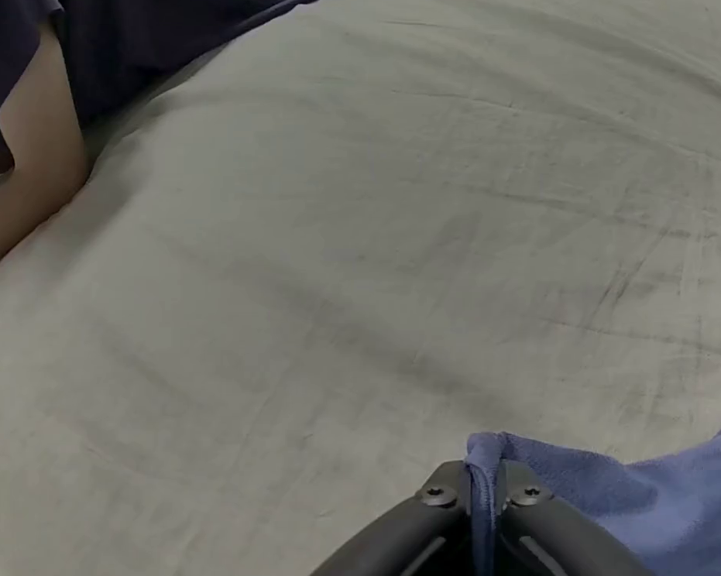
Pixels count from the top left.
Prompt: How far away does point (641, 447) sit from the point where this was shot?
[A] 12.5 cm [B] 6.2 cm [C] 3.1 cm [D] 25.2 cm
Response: A

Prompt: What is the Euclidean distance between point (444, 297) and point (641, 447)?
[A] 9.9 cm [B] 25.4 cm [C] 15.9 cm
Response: A

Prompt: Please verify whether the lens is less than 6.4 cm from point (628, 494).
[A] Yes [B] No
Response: B

